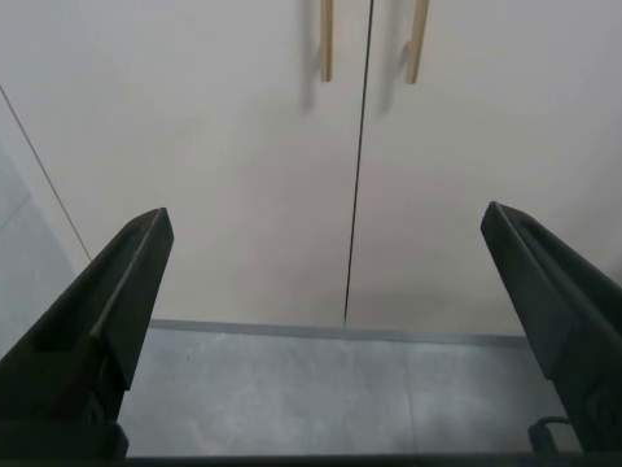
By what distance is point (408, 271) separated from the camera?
65.5 centimetres

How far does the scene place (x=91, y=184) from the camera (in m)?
0.562

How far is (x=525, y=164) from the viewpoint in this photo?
1.667ft

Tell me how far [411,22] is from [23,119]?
1.493 feet

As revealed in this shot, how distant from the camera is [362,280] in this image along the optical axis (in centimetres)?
67.6

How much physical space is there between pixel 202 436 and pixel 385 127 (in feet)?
2.058

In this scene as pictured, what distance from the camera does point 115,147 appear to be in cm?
51.8

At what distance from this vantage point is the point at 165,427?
2.516 ft

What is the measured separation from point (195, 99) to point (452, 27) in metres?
0.275

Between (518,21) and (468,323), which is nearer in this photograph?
(518,21)

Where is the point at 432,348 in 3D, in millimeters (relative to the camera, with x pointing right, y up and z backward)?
(249, -237, -875)

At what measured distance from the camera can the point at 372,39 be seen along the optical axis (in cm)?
41.8

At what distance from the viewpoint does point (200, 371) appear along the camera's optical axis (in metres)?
0.842

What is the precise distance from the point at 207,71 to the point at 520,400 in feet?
2.563

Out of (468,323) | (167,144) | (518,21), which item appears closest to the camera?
(518,21)

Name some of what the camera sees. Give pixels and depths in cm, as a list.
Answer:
- cabinet doors (351, 156): 51.4 cm

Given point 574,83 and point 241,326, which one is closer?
point 574,83

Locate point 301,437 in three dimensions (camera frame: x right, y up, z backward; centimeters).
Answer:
(-1.8, -36.9, -75.5)
